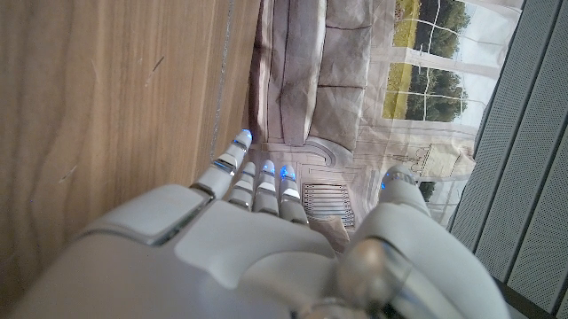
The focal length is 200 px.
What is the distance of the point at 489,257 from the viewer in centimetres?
117.9

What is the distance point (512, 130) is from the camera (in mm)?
1162

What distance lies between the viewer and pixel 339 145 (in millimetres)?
681

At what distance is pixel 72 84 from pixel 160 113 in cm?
9.0

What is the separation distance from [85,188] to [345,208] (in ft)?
2.095

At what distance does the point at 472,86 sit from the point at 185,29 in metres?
0.819

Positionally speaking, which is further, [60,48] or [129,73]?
[129,73]

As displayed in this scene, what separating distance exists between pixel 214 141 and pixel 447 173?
735mm

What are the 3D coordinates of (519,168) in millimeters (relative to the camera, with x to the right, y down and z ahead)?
(1321, 12, 1123)

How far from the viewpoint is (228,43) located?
371mm

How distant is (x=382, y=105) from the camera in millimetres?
613

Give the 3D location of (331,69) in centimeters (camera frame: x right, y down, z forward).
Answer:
(13.9, -28.5, 62.6)

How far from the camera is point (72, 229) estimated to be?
0.132m

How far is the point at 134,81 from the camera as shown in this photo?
0.161 meters

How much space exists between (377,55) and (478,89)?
0.356m

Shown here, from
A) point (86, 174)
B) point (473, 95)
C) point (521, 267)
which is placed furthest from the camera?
point (521, 267)

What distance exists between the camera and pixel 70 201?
0.127 m

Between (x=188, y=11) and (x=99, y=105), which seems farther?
(x=188, y=11)

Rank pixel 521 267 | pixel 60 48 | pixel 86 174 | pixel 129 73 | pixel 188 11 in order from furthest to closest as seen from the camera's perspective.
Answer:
pixel 521 267
pixel 188 11
pixel 129 73
pixel 86 174
pixel 60 48

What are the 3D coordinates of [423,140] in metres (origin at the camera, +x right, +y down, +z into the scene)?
(0.426, -0.075, 0.617)

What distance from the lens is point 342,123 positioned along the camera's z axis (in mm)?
652

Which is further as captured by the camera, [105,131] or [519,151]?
[519,151]

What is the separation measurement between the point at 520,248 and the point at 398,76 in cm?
121.8
